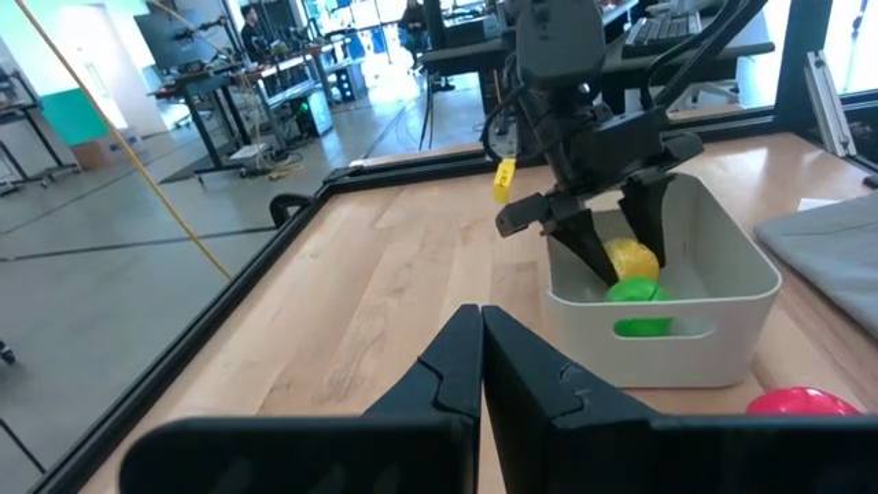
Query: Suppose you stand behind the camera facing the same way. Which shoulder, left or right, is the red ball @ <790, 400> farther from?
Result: left
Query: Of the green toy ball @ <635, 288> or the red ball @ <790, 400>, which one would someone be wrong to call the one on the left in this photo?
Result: the red ball
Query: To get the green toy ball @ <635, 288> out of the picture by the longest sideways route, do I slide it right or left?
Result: left
